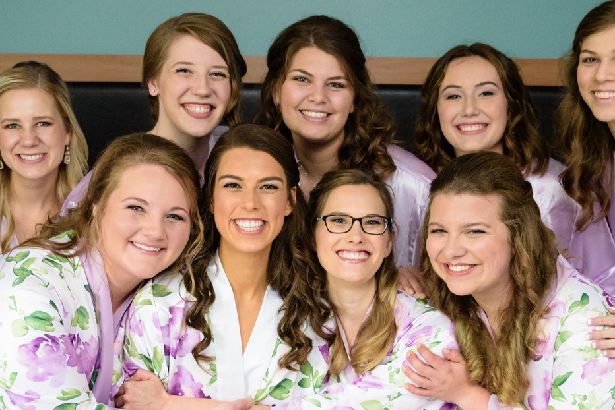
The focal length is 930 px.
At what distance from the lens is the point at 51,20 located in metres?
2.80

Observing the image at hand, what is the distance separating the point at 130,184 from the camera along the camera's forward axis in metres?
1.76

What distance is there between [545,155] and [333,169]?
1.72 feet

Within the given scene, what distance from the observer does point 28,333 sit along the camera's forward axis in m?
1.56

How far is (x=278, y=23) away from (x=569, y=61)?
1.00 metres

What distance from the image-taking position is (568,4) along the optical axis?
2884 millimetres

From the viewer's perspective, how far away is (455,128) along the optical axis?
7.20 feet

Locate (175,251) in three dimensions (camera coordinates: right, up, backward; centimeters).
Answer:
(-25, -9, -178)

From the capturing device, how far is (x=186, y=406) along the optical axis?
5.68 feet

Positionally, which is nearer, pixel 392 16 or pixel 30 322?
pixel 30 322

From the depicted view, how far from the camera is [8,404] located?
1.59 m

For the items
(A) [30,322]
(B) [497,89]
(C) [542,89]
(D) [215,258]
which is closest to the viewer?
(A) [30,322]

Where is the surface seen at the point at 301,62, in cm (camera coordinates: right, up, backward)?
(-1, 32, -214)

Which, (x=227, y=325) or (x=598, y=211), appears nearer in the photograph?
(x=227, y=325)

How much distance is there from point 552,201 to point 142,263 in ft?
3.34

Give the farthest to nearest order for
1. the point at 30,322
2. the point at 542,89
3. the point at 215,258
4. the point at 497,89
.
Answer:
the point at 542,89 > the point at 497,89 > the point at 215,258 > the point at 30,322

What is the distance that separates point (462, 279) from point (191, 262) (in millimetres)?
528

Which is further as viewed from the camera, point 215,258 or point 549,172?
point 549,172

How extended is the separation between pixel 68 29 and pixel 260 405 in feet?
4.96

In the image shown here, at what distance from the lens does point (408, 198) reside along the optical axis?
7.13 feet

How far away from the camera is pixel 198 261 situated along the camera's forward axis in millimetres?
1829

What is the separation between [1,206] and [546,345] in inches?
48.2

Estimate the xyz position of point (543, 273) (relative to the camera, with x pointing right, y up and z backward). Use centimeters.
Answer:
(44, -13, -174)
